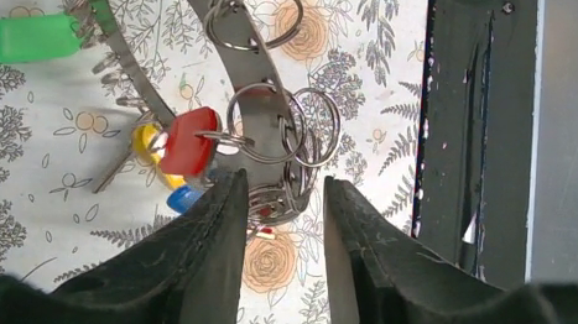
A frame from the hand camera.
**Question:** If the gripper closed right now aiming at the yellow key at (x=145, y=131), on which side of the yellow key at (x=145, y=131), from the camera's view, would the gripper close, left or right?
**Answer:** right

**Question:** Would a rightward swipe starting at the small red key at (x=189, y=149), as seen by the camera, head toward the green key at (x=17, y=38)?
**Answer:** no

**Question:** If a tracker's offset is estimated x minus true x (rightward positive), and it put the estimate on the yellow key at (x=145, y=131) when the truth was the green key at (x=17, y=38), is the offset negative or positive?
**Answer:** positive

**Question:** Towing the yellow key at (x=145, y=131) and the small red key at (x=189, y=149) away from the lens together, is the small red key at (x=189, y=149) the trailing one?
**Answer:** yes

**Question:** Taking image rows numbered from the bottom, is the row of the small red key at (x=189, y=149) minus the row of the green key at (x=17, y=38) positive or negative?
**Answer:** negative

